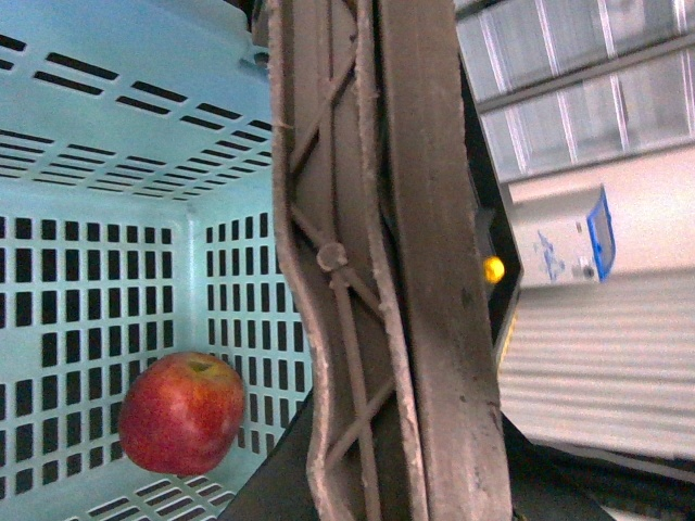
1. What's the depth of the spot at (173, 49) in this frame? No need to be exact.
15 cm
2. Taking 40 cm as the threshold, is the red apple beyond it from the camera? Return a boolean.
false
